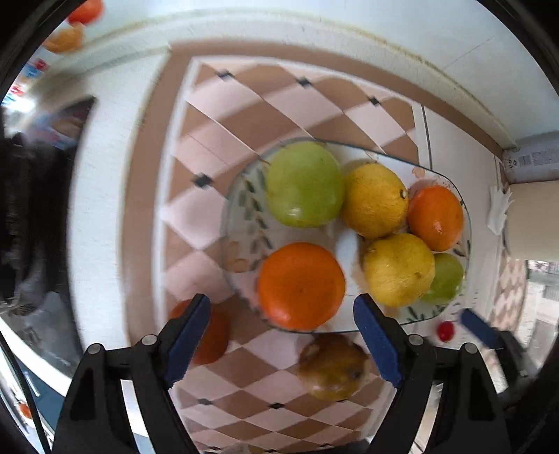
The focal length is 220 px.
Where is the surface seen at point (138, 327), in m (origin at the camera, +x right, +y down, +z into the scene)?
(-0.147, 0.093, 0.171)

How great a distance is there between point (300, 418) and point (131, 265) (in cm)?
26.8

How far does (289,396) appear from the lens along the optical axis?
196 mm

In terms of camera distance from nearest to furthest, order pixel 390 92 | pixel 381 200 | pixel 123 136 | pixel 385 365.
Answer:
pixel 385 365, pixel 381 200, pixel 123 136, pixel 390 92

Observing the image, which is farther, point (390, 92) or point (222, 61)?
point (390, 92)

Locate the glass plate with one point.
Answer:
[241,196]

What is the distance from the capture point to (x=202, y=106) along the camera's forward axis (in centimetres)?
17.1

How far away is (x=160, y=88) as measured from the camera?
16.2 centimetres

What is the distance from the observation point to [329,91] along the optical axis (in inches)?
7.34

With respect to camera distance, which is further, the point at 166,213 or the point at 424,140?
the point at 424,140

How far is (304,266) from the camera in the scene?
136 mm

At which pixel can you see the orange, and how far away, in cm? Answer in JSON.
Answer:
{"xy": [301, 285], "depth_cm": 13.3}

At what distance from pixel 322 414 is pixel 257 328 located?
0.16 meters

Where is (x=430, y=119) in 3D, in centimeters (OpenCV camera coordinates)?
(20.2, -15.9, 20.6)

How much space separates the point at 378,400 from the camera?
215mm

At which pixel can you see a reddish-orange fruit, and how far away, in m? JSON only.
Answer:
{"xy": [210, 335], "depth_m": 0.137}

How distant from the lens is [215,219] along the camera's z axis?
17.9 cm

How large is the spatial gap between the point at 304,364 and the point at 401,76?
1.160ft

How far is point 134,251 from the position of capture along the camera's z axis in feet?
0.55

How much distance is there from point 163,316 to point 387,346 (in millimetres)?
191
